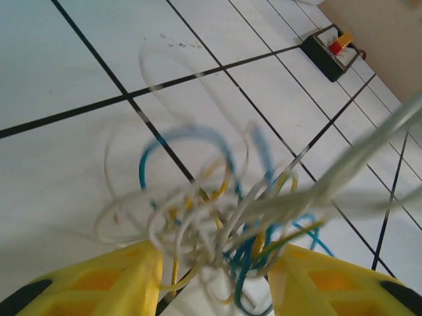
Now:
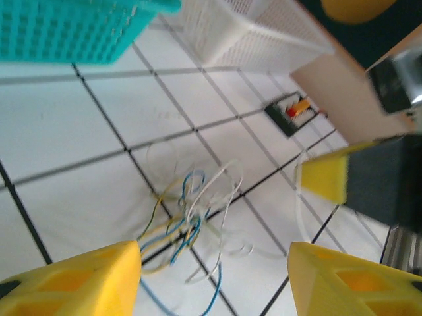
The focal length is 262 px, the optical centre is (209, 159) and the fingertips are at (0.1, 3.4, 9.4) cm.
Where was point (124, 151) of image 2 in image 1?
[124, 97]
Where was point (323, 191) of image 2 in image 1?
out of view
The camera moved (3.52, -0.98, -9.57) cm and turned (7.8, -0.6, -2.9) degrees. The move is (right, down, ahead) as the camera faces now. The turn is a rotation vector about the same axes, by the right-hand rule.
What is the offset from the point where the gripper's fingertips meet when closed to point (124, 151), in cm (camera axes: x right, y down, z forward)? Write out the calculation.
Same point in image 1: (124, 97)
Lens distortion: small
Without the rotation = (124, 97) rotated by (-7.8, 0.6, 2.9) degrees = (131, 130)
Shift in y = 130 − 151 = -21 px
Pixels from centre = 130 − 159 = -29 px
Depth = (focal length × move down − pixels from centre × move ahead) / shift = (262 × (-0.98) − (-29) × (-9.57)) / (-21) = (-256.76 − 277.53) / (-21) = -534.29 / (-21) = 25.4 cm
Right of the camera = (x − centre x) × depth / focal length = (124 − 209) × 25.4 / 262 = -8.2 cm
Down from the camera = (y − centre y) × depth / focal length = (151 − 159) × 25.4 / 262 = -0.8 cm
From the fingertips = (right, down, depth) − fingertips = (-8.2, -0.8, 25.4) − (0.1, 3.4, 9.4) = (-8.3, -4.2, 16.0) cm
Would the fingertips close on that exact spot? no
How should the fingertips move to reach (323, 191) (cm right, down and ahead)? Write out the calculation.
Same point in image 1: out of view, so can't triangulate
Estimated depth ≈ 18.0 cm
Right of the camera = (x − centre x) × depth / focal length = (323 − 209) × 18.0 / 262 = 7.8 cm
Down from the camera = (y − centre y) × depth / focal length = (191 − 159) × 18.0 / 262 = 2.2 cm
From the fingertips = (right, down, depth) − fingertips = (7.8, 2.2, 18.0) − (0.1, 3.4, 9.4) = (7.7, -1.2, 8.6) cm
Would the fingertips close on that exact spot? no
